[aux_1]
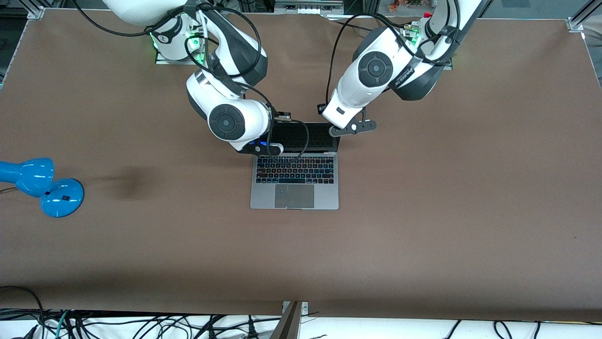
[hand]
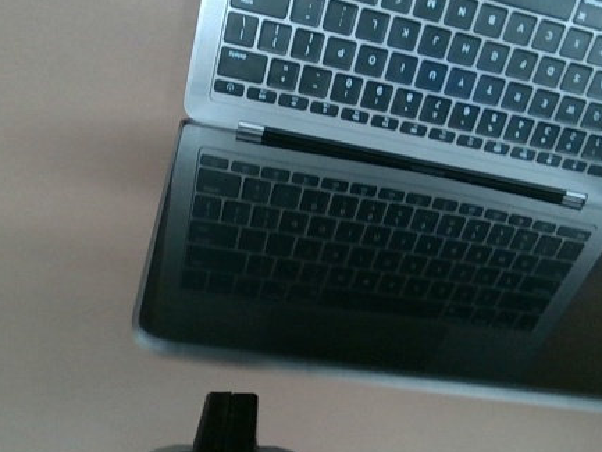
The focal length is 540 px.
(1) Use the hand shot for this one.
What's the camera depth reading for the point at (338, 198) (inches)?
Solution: About 10.6 inches.
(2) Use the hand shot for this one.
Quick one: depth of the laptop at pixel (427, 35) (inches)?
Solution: About 12.1 inches.
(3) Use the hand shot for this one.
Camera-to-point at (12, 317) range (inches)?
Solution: About 13.3 inches.
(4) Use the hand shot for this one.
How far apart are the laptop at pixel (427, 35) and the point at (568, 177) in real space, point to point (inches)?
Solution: About 5.4 inches.
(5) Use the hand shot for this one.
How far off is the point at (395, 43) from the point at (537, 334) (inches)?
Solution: About 7.1 inches.
